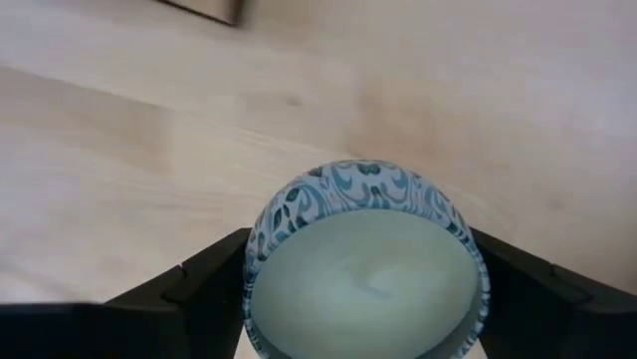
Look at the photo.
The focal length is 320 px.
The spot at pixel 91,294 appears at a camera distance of 28 centimeters.
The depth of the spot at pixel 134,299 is 6 centimeters.
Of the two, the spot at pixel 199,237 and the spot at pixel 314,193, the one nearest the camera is the spot at pixel 314,193.
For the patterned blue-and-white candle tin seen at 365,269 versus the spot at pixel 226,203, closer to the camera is the patterned blue-and-white candle tin seen at 365,269.
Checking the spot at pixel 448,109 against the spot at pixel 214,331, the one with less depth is the spot at pixel 214,331.
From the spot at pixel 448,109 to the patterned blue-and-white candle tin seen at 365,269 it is 11 centimeters.
